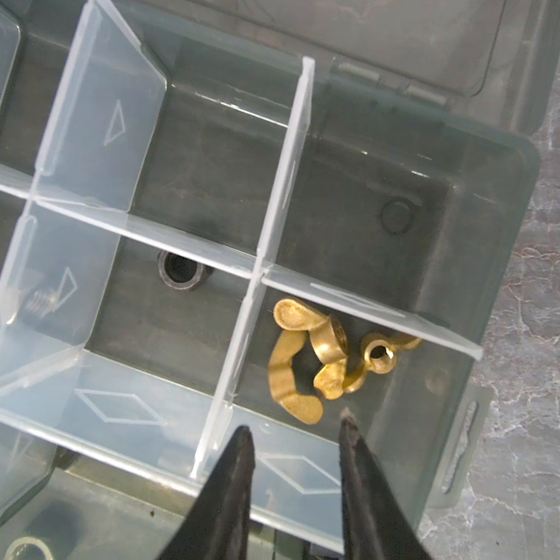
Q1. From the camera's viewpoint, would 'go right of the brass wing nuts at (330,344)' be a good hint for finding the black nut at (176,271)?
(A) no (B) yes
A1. A

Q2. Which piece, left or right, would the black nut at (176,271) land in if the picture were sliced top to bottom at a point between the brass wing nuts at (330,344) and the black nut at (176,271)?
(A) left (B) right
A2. A

